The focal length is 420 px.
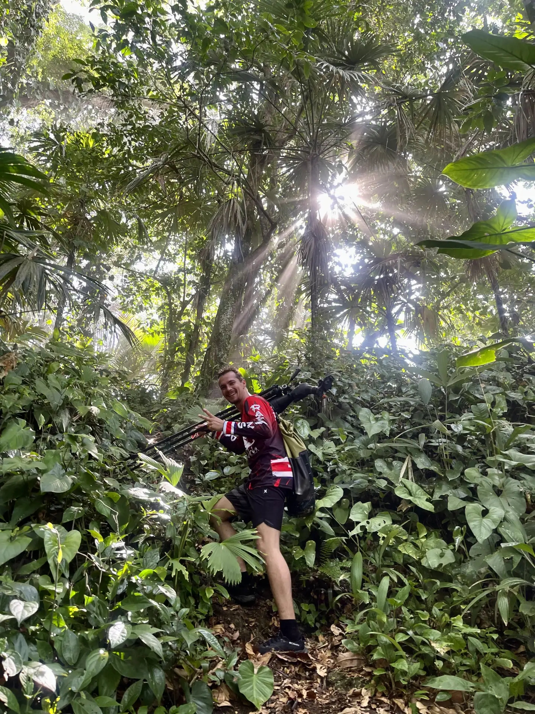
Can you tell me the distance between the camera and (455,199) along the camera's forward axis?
8.41m

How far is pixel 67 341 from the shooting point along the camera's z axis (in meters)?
4.14

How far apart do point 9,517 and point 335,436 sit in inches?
103

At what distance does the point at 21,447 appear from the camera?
208 cm

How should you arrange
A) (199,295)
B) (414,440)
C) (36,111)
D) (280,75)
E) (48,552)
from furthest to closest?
(36,111) → (199,295) → (280,75) → (414,440) → (48,552)

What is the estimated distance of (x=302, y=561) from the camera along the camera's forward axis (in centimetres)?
302

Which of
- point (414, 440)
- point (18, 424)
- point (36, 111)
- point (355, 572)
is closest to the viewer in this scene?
point (18, 424)

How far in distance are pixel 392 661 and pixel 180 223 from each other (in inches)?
264

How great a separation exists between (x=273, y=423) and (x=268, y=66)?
5.55m

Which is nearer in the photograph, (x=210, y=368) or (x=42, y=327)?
(x=42, y=327)

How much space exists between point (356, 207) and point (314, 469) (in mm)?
4563

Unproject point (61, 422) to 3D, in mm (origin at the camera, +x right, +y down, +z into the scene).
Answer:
(-1339, 426, 2705)

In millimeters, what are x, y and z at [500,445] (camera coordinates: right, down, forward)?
(1788, 679, 3191)

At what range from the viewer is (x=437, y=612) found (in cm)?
246

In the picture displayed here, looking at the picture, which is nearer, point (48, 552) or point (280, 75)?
point (48, 552)

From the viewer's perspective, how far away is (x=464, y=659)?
2205mm

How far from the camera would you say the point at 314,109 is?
243 inches

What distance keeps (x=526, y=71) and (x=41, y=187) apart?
8.62ft

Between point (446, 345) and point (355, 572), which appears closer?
point (355, 572)

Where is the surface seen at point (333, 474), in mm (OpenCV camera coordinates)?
(599, 1065, 3781)

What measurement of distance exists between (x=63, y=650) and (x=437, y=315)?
8674 millimetres

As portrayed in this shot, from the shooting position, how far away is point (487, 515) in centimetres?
259

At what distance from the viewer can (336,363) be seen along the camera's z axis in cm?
498
